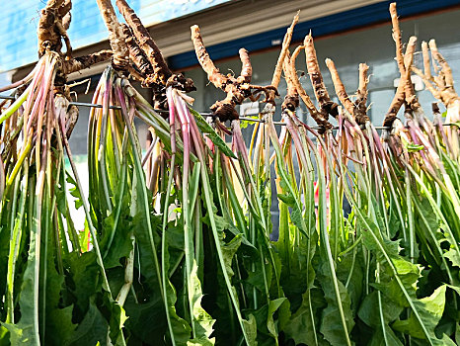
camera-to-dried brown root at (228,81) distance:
65.6cm
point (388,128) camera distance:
79.4cm
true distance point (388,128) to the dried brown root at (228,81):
24.7cm
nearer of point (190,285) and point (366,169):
point (190,285)
